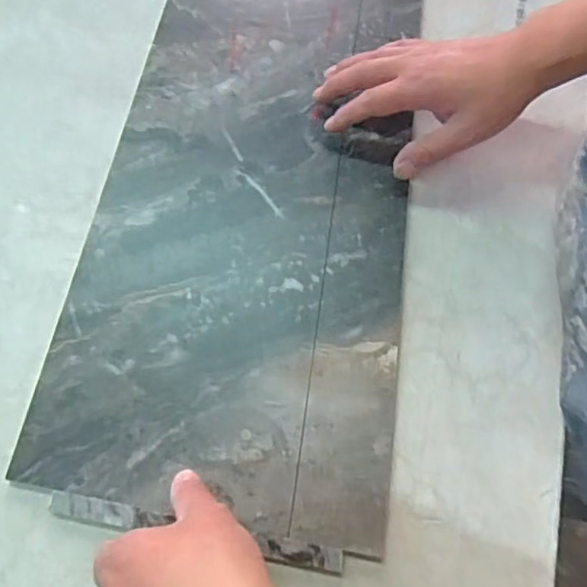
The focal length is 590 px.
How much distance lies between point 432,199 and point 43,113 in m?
0.36

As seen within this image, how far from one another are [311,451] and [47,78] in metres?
0.41

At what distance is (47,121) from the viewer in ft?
1.69

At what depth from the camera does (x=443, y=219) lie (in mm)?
498

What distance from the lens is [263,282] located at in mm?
463

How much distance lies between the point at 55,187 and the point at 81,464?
229 mm

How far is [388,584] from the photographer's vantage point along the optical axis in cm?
41.3

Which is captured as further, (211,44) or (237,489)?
(211,44)

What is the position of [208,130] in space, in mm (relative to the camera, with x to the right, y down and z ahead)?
(-77, -147, 505)

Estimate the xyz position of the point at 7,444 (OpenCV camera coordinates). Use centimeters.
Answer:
(-20.2, 10.2, 42.5)

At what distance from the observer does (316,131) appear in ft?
1.67

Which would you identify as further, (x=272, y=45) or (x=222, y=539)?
(x=272, y=45)

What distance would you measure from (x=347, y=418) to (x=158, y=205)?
0.728ft

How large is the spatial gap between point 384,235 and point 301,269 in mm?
74

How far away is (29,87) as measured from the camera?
525 mm

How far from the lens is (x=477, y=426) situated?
44.9cm

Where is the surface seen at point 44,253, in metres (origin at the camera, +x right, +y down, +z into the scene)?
(-0.206, -0.035, 0.474)

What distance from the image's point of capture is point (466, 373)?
457 millimetres

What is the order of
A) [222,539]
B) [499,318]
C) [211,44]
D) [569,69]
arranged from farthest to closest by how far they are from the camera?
[211,44], [499,318], [569,69], [222,539]

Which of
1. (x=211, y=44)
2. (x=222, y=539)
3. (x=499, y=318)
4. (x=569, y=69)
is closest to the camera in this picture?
(x=222, y=539)

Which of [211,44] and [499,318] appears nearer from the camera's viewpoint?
[499,318]

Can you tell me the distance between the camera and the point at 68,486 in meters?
0.41

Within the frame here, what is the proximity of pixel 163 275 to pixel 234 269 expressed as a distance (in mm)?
57
